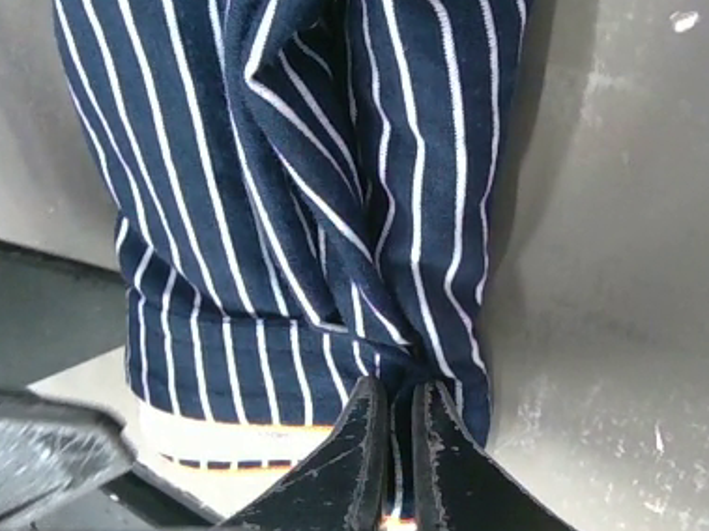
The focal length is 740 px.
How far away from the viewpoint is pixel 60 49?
0.476 feet

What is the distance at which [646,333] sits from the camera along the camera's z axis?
0.382 ft

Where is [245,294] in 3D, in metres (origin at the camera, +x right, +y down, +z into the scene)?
(-0.021, 0.006, 0.149)

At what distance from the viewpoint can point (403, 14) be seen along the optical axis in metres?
0.102

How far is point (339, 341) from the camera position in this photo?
14.3 cm

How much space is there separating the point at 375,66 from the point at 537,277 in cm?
4.5

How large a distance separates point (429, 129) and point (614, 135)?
0.089ft

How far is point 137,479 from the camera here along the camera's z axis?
32.4 cm

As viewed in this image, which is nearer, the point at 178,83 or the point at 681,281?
the point at 681,281

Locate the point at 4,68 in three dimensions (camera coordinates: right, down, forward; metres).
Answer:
(-0.092, -0.052, 0.204)

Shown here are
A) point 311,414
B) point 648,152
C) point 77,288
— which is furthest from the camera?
point 77,288

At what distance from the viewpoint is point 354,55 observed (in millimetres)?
115

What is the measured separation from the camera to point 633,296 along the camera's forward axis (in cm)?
11.5

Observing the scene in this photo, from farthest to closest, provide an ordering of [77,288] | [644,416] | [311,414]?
[77,288] > [311,414] > [644,416]

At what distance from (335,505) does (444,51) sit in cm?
6.3

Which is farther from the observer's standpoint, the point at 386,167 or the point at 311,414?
the point at 311,414

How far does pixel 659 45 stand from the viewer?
0.094 metres

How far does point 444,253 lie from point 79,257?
0.478 feet

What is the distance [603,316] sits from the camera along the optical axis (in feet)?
0.394

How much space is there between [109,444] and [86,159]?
0.287 ft

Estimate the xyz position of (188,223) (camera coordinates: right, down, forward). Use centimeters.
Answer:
(-3.2, -0.8, 14.5)

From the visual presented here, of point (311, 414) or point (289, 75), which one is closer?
point (289, 75)
